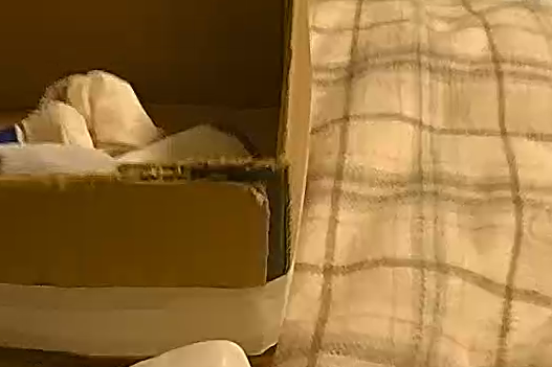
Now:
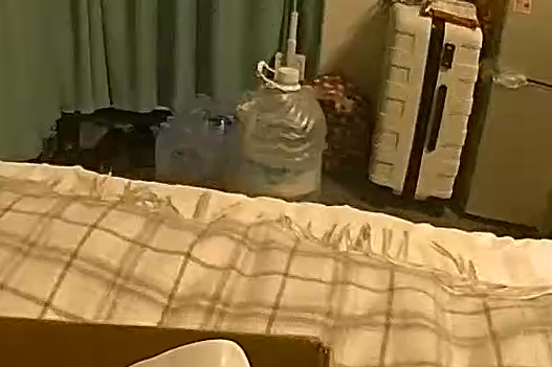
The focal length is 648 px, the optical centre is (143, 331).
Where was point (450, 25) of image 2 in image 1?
out of view
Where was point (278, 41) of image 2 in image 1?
out of view
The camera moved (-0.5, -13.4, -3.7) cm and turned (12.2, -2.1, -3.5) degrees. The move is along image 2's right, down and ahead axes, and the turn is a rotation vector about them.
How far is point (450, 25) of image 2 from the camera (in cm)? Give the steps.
Match in image 1: out of view, so can't triangulate
Depth ≈ 153.2 cm
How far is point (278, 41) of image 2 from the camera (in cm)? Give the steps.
Match in image 1: out of view, so can't triangulate
Depth ≈ 216.5 cm
